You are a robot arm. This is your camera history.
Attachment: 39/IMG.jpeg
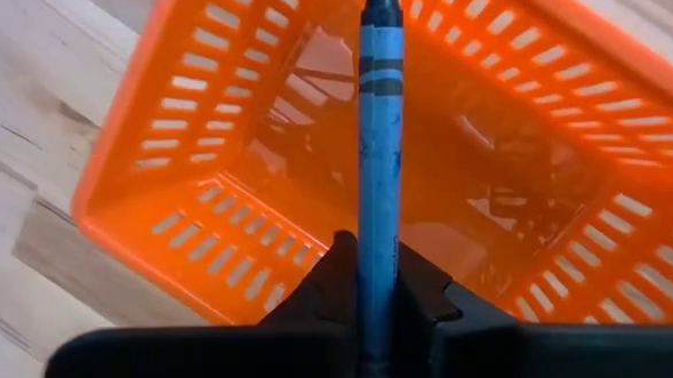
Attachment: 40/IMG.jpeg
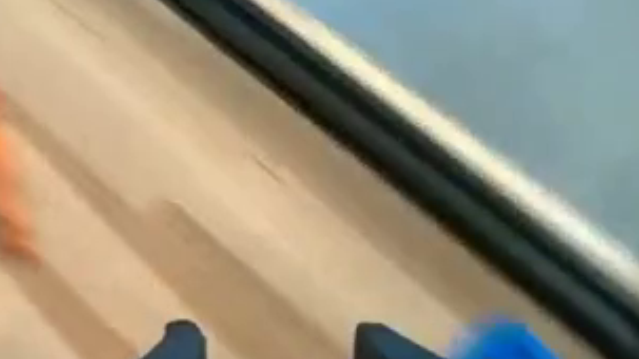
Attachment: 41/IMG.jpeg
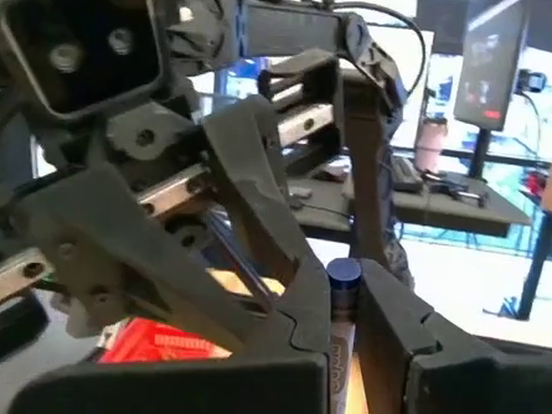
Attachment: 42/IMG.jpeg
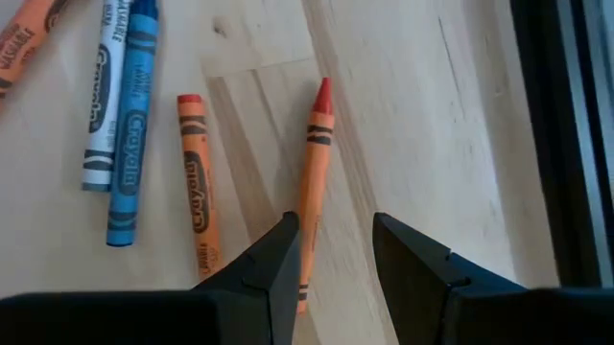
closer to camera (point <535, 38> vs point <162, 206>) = point <162, 206>
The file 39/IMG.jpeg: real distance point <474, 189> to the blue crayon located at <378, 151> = 3 inches
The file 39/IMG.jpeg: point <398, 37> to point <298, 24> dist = 3 inches
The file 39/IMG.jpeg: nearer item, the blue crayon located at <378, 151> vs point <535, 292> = the blue crayon located at <378, 151>
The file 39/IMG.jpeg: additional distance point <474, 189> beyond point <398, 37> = 3 inches
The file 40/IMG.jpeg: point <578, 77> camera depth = 58 inches
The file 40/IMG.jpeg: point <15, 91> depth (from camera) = 12 inches
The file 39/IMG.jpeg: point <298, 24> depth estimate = 5 inches
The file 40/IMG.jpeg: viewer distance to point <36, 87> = 12 inches
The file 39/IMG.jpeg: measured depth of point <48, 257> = 7 inches
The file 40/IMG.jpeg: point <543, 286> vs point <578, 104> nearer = point <543, 286>
